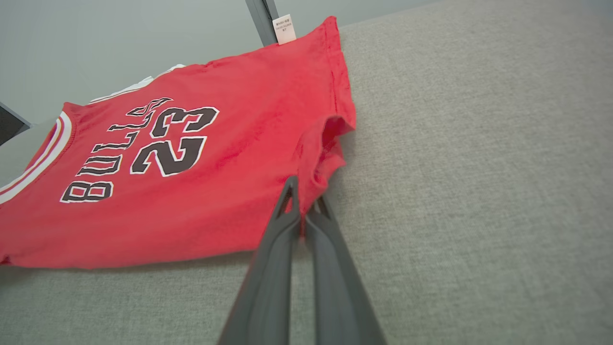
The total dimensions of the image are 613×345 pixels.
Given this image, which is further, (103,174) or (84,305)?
(103,174)

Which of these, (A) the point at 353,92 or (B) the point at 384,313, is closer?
(B) the point at 384,313

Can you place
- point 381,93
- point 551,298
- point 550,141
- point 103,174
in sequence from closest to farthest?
point 551,298, point 550,141, point 381,93, point 103,174

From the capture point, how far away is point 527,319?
96mm

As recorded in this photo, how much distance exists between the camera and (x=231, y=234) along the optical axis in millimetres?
140

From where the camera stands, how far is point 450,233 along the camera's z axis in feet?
0.405

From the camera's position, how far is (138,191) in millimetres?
193

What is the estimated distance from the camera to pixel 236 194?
0.157 m

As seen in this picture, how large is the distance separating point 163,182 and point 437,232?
202 mm

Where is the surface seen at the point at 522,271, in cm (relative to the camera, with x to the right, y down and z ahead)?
(10.5, 4.9, 10.6)

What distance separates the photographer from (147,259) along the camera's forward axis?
0.153 m

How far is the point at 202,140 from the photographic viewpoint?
21.3 cm

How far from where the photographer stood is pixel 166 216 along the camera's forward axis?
0.166m

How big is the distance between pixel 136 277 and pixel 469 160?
23.2 cm

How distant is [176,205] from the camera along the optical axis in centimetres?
17.3

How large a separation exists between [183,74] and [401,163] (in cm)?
32.7

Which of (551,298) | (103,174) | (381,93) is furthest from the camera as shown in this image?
(103,174)

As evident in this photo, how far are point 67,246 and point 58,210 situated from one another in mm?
63

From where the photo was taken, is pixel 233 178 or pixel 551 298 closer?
pixel 551 298

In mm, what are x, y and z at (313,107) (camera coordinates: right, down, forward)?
(8, -53, 198)

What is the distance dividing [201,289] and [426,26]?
0.333 m

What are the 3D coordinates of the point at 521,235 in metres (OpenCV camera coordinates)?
(0.111, 0.034, 0.114)

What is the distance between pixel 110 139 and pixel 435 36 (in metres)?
0.376
